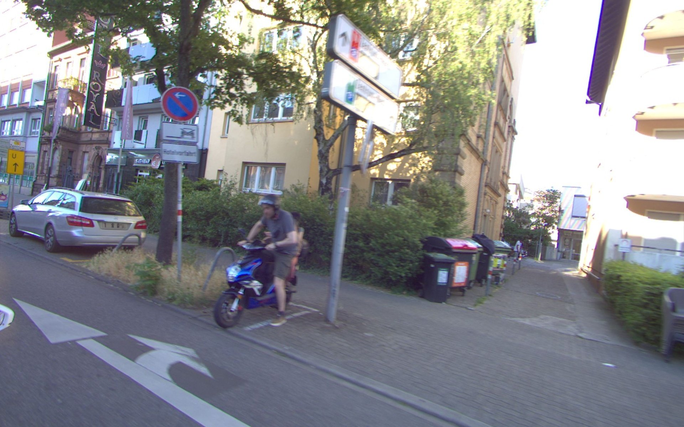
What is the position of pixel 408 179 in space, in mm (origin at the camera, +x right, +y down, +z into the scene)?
(2502, -1613, 13586)

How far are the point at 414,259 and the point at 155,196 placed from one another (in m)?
12.0

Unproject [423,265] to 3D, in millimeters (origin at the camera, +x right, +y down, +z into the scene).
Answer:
(1987, 1006, 8727)

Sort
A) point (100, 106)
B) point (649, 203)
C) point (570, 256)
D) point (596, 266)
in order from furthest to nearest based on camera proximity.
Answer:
1. point (570, 256)
2. point (100, 106)
3. point (596, 266)
4. point (649, 203)

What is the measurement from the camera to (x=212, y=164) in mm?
19709

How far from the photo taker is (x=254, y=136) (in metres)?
15.3

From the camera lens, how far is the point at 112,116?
85.5 feet

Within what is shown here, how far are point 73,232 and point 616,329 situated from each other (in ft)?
40.2

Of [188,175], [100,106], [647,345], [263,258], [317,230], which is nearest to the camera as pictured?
[263,258]

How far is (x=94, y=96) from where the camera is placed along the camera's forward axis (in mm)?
24304

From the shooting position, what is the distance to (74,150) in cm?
2838

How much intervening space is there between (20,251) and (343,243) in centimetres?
802

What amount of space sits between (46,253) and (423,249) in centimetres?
878

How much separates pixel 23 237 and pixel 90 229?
403 centimetres

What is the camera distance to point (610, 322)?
27.5ft

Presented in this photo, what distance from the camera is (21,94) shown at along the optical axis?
1428 inches

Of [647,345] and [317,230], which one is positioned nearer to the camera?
[647,345]

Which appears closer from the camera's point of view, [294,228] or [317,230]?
[294,228]

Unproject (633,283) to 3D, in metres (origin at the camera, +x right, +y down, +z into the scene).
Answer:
(6.09, 1.21, 7.39)

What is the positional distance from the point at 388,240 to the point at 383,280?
3.53 ft

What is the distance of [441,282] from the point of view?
8008 millimetres

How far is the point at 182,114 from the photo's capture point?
611 cm

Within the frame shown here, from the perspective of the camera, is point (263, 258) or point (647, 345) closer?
point (263, 258)
